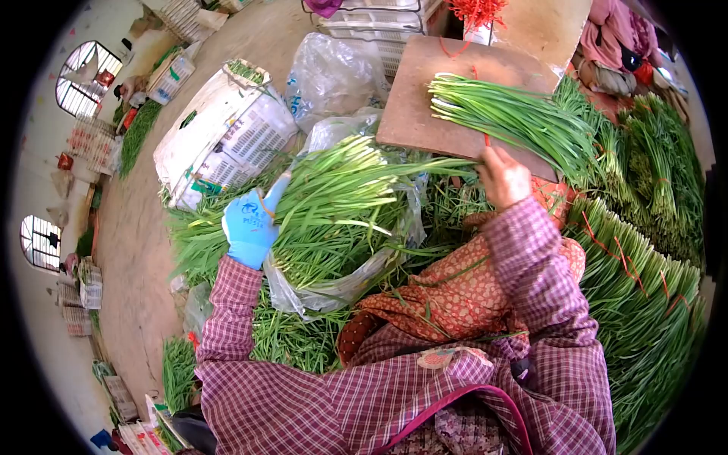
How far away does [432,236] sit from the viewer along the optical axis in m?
0.624

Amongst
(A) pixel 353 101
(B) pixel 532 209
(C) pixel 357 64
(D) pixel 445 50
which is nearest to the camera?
(B) pixel 532 209

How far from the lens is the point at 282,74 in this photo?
44.24 inches

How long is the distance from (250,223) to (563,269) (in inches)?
18.35

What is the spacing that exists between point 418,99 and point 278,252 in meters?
0.526

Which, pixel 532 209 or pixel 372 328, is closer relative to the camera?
pixel 532 209

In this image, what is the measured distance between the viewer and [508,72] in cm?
43.6

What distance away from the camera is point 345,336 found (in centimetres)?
48.3

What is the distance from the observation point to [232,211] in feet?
0.985

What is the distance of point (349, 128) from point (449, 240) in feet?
1.308

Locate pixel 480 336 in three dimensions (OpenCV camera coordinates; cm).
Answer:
(21.7, 21.6, 36.5)

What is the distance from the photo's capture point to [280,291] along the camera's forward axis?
599 millimetres

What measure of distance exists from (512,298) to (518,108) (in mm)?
379

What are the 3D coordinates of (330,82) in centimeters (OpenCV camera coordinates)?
(-15.0, -57.8, 83.0)

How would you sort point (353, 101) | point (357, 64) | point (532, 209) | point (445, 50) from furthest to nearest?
point (353, 101) > point (357, 64) > point (445, 50) > point (532, 209)

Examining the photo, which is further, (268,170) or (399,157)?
(268,170)

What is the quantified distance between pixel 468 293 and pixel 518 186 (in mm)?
203

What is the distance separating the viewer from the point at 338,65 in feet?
2.432

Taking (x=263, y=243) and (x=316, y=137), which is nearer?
(x=263, y=243)

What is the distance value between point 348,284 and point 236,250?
341 millimetres

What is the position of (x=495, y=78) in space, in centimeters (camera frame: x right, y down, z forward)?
(33.5, -37.6, 45.1)

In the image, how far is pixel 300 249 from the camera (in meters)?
0.595

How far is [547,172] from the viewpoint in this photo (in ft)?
1.203
